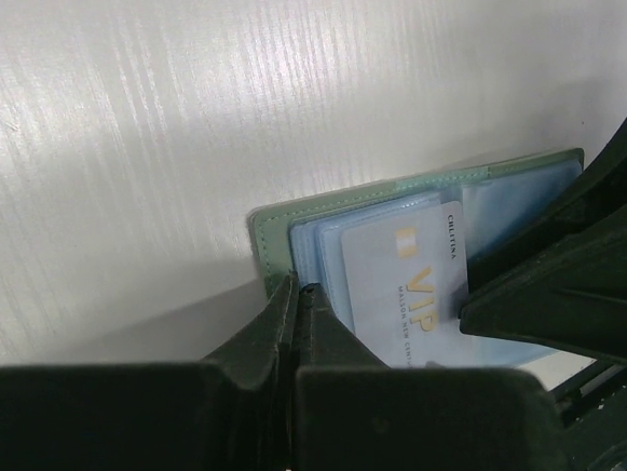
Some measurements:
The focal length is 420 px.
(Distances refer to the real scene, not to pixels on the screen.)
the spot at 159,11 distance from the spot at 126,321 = 9.4 centimetres.
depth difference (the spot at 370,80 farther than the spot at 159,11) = 3.2 centimetres.
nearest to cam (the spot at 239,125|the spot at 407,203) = The spot at 239,125.
